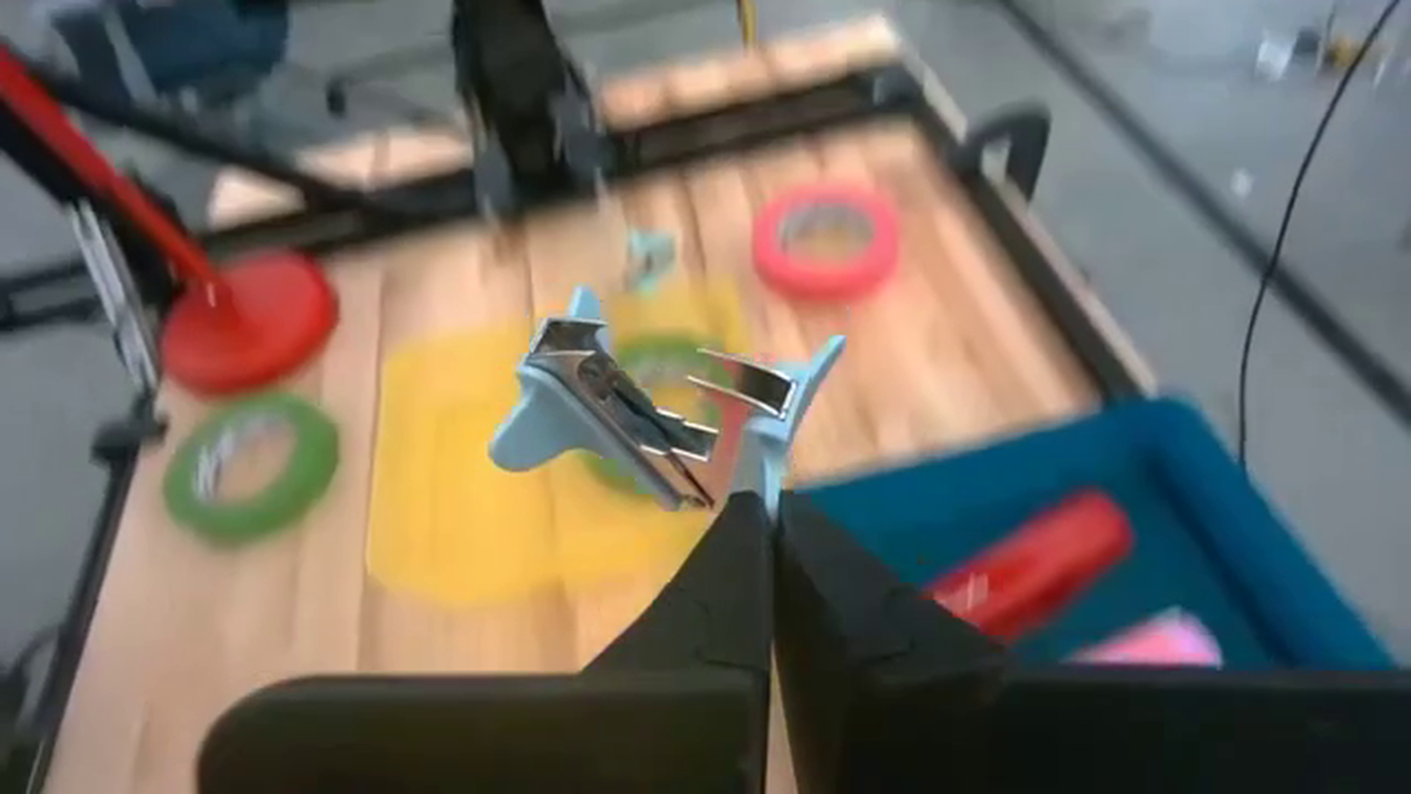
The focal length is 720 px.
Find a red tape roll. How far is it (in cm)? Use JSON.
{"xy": [821, 279], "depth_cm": 56.1}
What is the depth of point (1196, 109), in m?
1.94
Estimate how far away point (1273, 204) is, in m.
1.71
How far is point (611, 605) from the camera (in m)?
0.46
